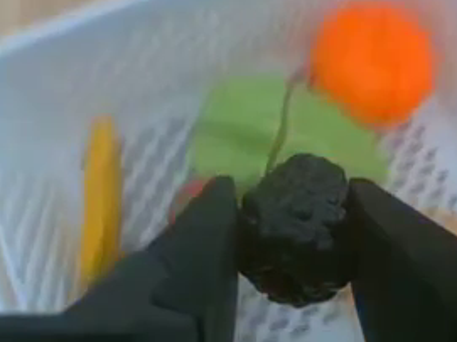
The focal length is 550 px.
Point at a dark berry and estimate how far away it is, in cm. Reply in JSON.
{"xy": [294, 251], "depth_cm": 9.6}
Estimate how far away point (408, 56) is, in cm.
21.4
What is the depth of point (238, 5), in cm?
19.4
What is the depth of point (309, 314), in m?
0.23
